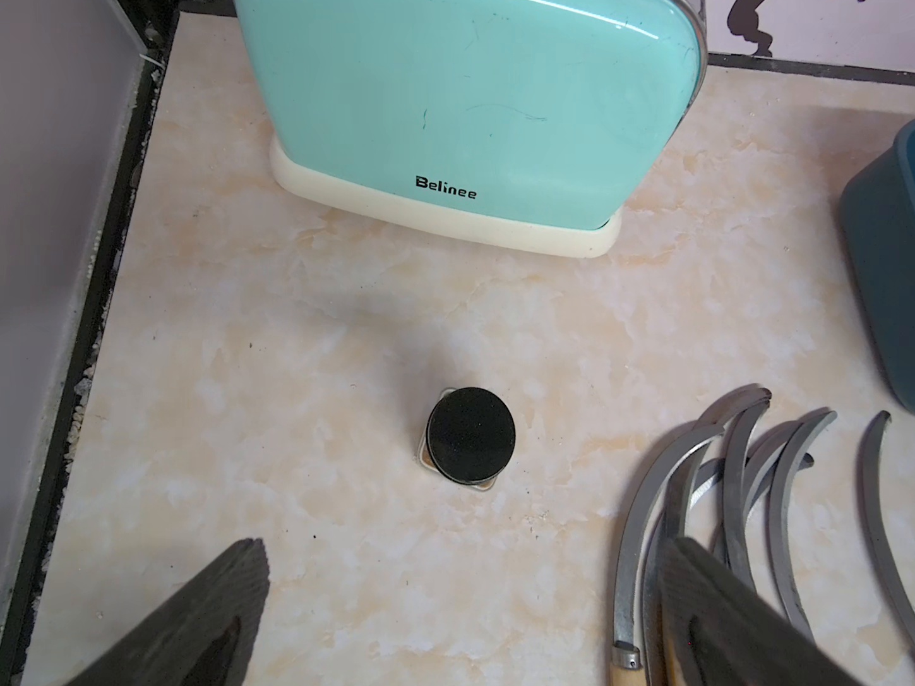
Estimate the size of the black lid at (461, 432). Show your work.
Actual size ≈ 4.1 cm
Endpoints: (428, 421), (512, 449)
Size in the image = √((512 - 428)² + (449 - 421)²) = 89 px
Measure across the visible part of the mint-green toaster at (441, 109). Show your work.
Actual size ≈ 23.4 cm
Endpoints: (268, 109), (686, 109)
Size in the image = 686 - 268 = 418 px
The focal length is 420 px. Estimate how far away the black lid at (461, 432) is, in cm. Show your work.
Distance from the camera = focal length · actual size / size in the image = 420 · 4.1 / 89 = 19.3 cm
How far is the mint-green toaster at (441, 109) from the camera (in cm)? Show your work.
Distance from the camera = focal length · actual size / size in the image = 420 · 23.4 / 418 = 23.5 cm
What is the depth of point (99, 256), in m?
0.343
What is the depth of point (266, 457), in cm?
27.9
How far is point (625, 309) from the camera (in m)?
0.345
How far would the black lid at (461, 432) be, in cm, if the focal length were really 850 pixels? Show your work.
Distance from the camera = focal length · actual size / size in the image = 850 · 4.1 / 89 = 39.2 cm
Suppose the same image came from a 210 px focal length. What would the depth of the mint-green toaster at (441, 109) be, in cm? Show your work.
Distance from the camera = focal length · actual size / size in the image = 210 · 23.4 / 418 = 11.8 cm
